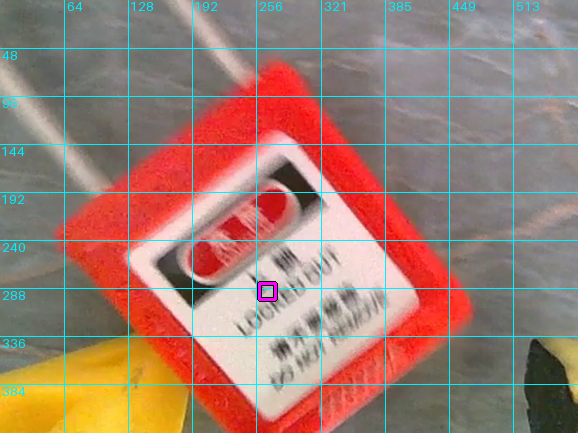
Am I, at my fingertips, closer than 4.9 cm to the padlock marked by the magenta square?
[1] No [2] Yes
2
